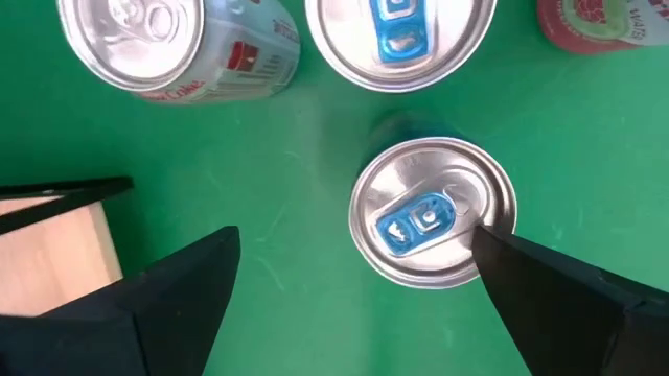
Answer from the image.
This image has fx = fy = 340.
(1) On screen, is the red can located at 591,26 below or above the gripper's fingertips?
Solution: above
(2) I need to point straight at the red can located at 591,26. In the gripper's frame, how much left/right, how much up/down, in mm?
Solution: 114 to the right, 72 up
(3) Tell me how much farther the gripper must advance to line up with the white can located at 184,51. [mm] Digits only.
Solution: 30
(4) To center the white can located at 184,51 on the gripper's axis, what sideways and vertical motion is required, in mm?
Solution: 63 to the left, 59 up
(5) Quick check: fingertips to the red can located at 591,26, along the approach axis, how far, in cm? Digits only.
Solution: 8.6
